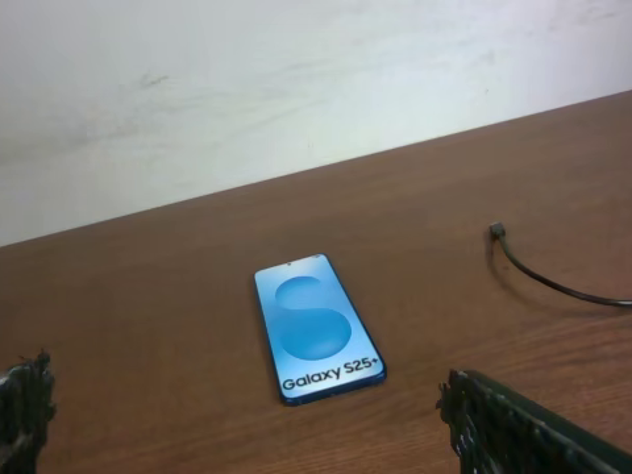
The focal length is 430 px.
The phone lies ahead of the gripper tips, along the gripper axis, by 17.5 centimeters.
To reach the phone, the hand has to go right.
